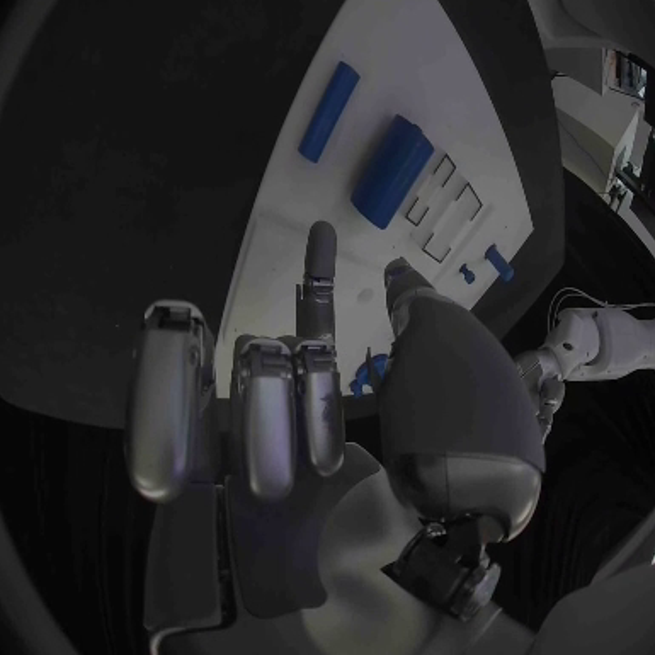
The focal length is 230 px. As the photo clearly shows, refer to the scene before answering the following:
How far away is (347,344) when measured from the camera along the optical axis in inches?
10.70

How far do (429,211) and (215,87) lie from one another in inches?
6.94

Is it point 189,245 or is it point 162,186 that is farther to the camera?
point 189,245

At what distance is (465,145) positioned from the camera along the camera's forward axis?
0.15m

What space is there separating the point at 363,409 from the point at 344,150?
1.392 feet

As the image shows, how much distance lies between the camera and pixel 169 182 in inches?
4.61

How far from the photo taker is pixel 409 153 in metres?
0.12

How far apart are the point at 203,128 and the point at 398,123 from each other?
0.394 ft

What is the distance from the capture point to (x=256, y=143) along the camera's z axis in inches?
4.78

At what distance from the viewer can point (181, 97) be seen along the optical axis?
88 millimetres

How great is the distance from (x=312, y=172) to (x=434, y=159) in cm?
10.0

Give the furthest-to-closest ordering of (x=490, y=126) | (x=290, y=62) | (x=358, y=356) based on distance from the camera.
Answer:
1. (x=358, y=356)
2. (x=490, y=126)
3. (x=290, y=62)

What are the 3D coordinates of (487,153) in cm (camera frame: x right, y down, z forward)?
(15.4, -13.4, 16.3)

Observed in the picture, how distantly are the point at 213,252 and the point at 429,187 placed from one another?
17.9cm

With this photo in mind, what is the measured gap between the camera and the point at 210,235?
15.3 cm

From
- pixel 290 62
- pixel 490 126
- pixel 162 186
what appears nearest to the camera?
pixel 290 62

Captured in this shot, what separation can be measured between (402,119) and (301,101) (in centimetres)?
6.3

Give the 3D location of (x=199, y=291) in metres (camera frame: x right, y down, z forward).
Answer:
(-0.111, -0.024, 0.181)

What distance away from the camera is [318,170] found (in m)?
0.14

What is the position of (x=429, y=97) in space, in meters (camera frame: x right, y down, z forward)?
(0.072, -0.131, 0.121)

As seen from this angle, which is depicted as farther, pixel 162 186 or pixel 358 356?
pixel 358 356

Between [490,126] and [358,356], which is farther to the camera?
[358,356]

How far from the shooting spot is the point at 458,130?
142mm
